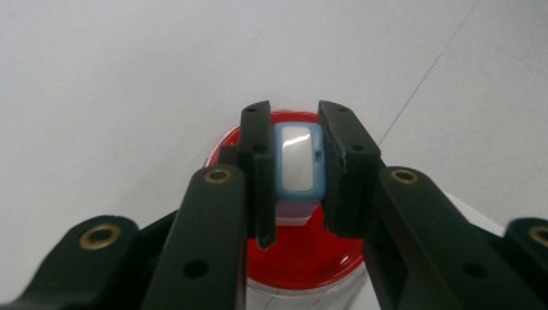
| closer one (the dish seen at (306, 249), the pale blue block seen at (298, 160)) | pale blue block |
| closer one (the surface at (306, 140), the surface at (431, 34)) | surface at (306, 140) |
| closer one (the surface at (35, 24), the surface at (401, 304)) | surface at (401, 304) |
| closer one (the surface at (97, 197), the surface at (489, 8)) | surface at (97, 197) |
| depth reading for the surface at (9, 2) (cm) | 17.4 |
| line length the pale blue block seen at (298, 160) to the dish seen at (306, 249) (cm) | 4.2 |
